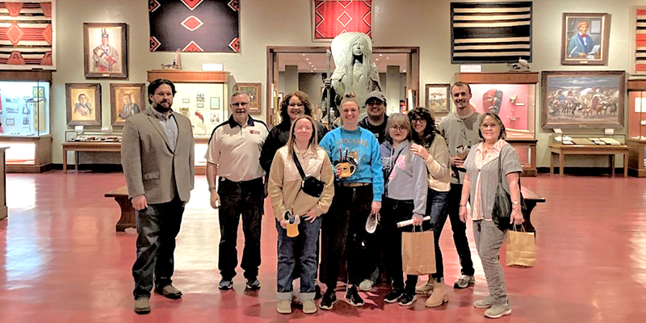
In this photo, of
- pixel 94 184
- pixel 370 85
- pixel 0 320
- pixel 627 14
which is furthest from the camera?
pixel 627 14

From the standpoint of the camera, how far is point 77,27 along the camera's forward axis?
15.5 m

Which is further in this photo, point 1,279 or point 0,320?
point 1,279

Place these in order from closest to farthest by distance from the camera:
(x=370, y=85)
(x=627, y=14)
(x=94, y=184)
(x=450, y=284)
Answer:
(x=450, y=284), (x=370, y=85), (x=94, y=184), (x=627, y=14)

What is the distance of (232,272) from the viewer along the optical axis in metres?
5.23

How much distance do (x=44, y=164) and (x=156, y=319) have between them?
12374 mm

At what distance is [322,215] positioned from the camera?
4.65 meters

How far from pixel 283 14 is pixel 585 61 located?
24.2ft

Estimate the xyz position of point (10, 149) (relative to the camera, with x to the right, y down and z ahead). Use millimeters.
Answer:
(-7541, -283, 15336)

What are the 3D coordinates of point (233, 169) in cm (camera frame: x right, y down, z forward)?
(-71, 6, 504)

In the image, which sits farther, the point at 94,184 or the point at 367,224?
the point at 94,184

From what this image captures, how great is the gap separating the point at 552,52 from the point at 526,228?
30.4ft

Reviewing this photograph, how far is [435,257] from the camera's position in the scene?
475cm

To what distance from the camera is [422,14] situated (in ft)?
50.4

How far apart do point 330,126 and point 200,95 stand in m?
6.99

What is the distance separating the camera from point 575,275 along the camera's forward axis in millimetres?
5648

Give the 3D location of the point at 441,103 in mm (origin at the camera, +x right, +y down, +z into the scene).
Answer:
(2877, -1404, 15438)

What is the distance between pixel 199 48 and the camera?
1541 centimetres

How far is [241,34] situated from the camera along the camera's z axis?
15469mm

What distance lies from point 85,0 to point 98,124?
9.96 ft

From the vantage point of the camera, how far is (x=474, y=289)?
5195 mm

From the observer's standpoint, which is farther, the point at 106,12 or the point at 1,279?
the point at 106,12

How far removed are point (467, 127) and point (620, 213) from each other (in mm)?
5092
